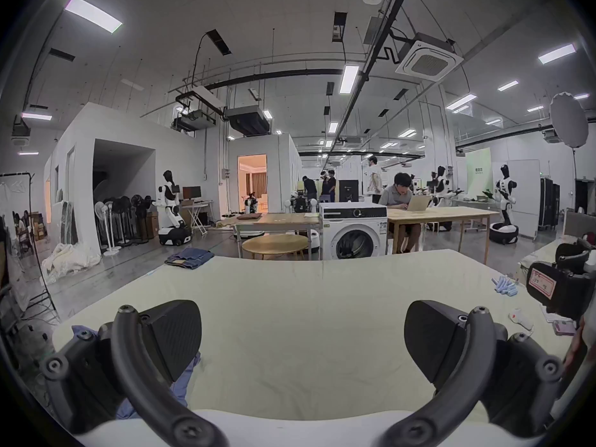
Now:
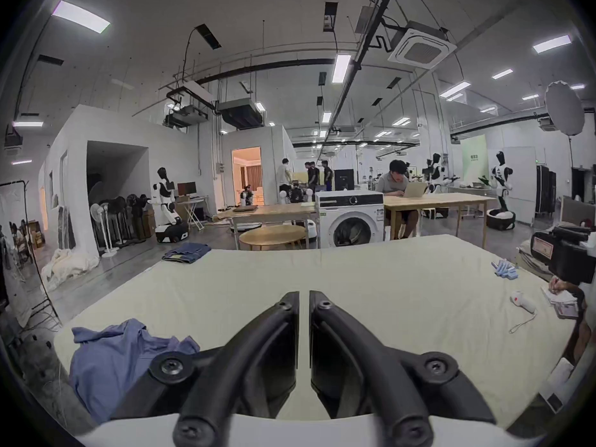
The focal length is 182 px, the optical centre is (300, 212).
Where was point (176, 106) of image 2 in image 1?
[185, 110]
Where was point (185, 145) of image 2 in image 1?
[192, 149]
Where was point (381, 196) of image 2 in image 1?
[384, 209]
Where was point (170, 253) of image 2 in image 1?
[173, 257]
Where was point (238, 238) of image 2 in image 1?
[241, 245]
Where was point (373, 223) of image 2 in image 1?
[375, 236]
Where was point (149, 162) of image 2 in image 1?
[156, 164]
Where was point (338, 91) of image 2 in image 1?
[345, 101]
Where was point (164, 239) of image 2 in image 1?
[167, 241]
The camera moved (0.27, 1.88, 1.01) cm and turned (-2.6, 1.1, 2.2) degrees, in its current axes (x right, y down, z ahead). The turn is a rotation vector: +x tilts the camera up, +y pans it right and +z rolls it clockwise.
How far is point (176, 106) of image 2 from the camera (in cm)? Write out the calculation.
Same point in image 1: (185, 110)
Lens distortion: too large to triangulate
Depth by eye: about 403.1 cm
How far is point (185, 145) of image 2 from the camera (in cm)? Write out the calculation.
Same point in image 1: (192, 149)
Lens distortion: too large to triangulate
Depth by eye: about 502.2 cm
